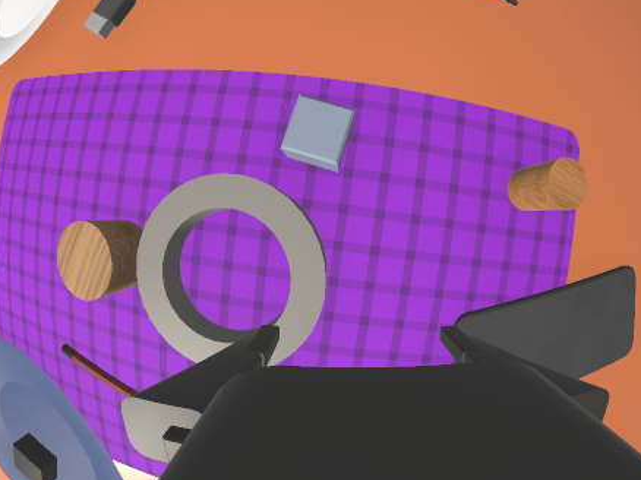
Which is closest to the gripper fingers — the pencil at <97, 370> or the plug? Closest is the pencil.
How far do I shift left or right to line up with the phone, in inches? My estimate is 5.7 inches right.
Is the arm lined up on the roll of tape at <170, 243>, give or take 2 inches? no
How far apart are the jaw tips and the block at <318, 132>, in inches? It's 4.0 inches.
